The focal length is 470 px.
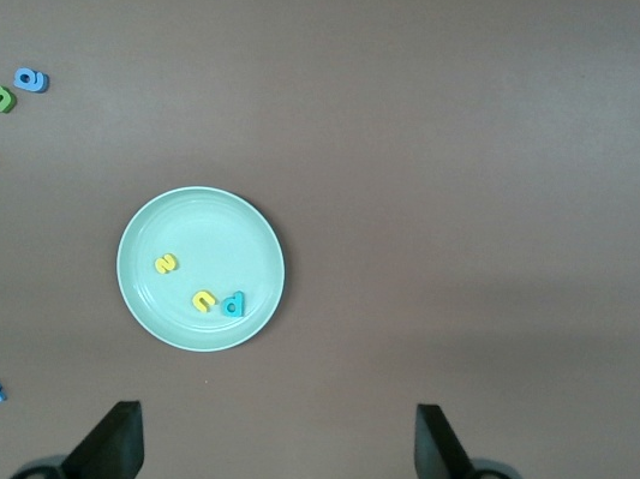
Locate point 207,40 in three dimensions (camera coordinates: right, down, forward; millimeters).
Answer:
(-130, -229, 533)

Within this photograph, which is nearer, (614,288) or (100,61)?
(100,61)

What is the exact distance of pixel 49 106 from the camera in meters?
0.544

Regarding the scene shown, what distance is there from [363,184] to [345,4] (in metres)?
0.204

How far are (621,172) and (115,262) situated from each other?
0.620 m

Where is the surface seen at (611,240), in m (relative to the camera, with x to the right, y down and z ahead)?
(0.354, 0.002, 0.564)

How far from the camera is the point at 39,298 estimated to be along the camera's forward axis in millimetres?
578

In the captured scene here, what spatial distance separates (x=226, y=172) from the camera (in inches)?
21.82

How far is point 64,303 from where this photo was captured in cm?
57.8

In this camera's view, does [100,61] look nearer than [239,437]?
Yes

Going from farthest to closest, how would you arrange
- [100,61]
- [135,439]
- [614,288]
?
[614,288] > [100,61] > [135,439]

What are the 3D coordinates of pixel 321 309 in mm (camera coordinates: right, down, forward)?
(1, 87, 578)

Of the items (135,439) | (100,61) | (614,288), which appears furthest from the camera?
(614,288)

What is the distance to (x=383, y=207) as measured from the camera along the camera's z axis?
56.0 centimetres

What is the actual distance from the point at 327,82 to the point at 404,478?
20.26 inches

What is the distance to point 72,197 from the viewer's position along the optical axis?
559 mm

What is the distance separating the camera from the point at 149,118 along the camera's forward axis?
54.6cm

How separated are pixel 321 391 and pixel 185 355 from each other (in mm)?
180

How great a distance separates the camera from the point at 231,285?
0.569m

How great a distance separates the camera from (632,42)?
53.1 centimetres

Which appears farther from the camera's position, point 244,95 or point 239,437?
point 239,437

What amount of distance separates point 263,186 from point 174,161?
0.361 feet

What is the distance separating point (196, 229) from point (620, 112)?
20.37 inches
